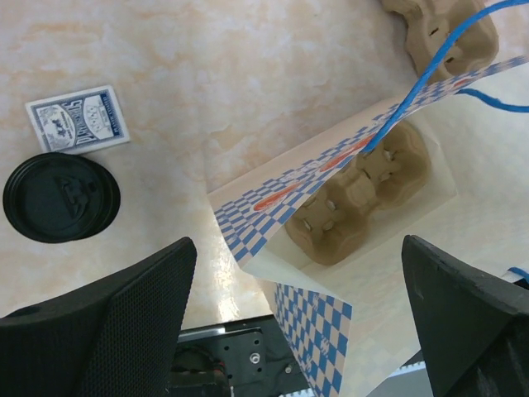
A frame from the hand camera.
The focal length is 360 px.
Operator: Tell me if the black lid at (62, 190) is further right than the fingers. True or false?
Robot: false
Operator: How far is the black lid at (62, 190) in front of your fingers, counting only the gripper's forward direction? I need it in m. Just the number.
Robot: 0.162
